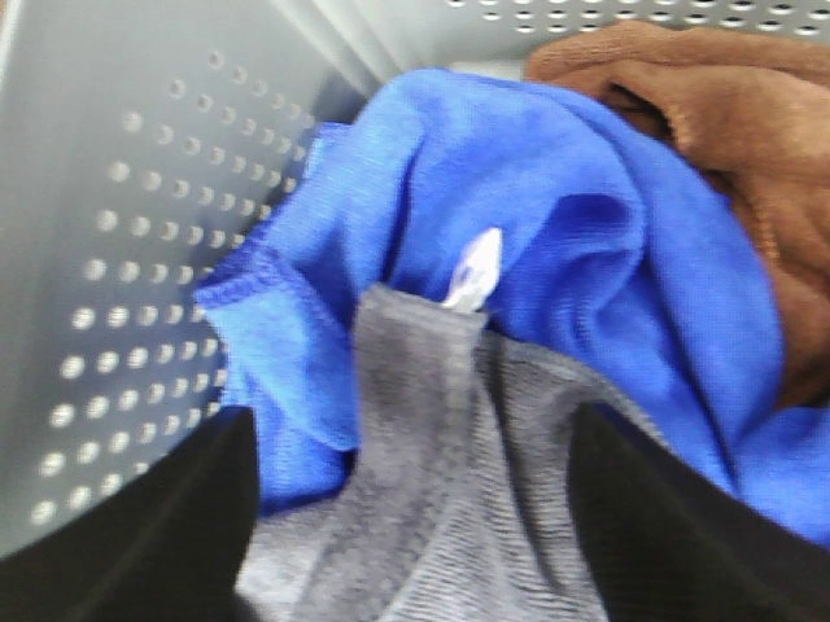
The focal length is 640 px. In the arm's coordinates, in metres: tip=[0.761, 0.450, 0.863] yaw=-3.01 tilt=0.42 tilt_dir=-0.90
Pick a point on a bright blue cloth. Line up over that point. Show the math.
Bright blue cloth: pixel (632, 271)
Where the gripper would land: (427, 431)
Gap right in the picture ≈ 0.046 m
Gap up in the picture ≈ 0.035 m
Picture right, in the arm's axes = (cos(yaw), sin(yaw)) = (cos(-3.01), sin(-3.01)) = (-0.991, -0.131)
Picture up, in the arm's axes = (-sin(yaw), cos(yaw)) = (0.131, -0.991)
Move = gap right × picture right + gap up × picture up = 0.046 × (-0.991, -0.131) + 0.035 × (0.131, -0.991) = (-0.041, -0.041) m
New position = tip + move = (0.761, 0.450) + (-0.041, -0.041) = (0.720, 0.409) m
Distance to move = √((-0.041)² + (-0.041)²) = 0.058 m
Lined up already (within 0.02 m)? 0.058 ≥ 0.02, so no
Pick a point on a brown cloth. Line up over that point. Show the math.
Brown cloth: pixel (735, 100)
Where the gripper would land: (427, 431)
Gap right in the picture ≈ 0.077 m
Gap up in the picture ≈ 0.087 m
Picture right, in the arm's axes = (cos(yaw), sin(yaw)) = (cos(-3.01), sin(-3.01)) = (-0.991, -0.131)
Picture up, in the arm's axes = (-sin(yaw), cos(yaw)) = (0.131, -0.991)
Move = gap right × picture right + gap up × picture up = 0.077 × (-0.991, -0.131) + 0.087 × (0.131, -0.991) = (-0.065, -0.096) m
New position = tip + move = (0.761, 0.450) + (-0.065, -0.096) = (0.696, 0.354) m
Distance to move = √((-0.065)² + (-0.096)²) = 0.116 m
Lined up already (within 0.02 m)? 0.116 ≥ 0.02, so no
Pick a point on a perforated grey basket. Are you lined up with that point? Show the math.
Perforated grey basket: pixel (157, 119)
Where the gripper would land: (427, 431)
Gap right in the picture ≈ -0.057 m
Gap up in the picture ≈ 0.066 m
Picture right, in the arm's axes = (cos(yaw), sin(yaw)) = (cos(-3.01), sin(-3.01)) = (-0.991, -0.131)
Picture up, in the arm's axes = (-sin(yaw), cos(yaw)) = (0.131, -0.991)
Move = gap right × picture right + gap up × picture up = -0.057 × (-0.991, -0.131) + 0.066 × (0.131, -0.991) = (0.065, -0.058) m
New position = tip + move = (0.761, 0.450) + (0.065, -0.058) = (0.826, 0.392) m
Distance to move = √(0.065² + (-0.058)²) = 0.087 m
Lined up (within 0.02 m)? 0.087 ≥ 0.02, so no
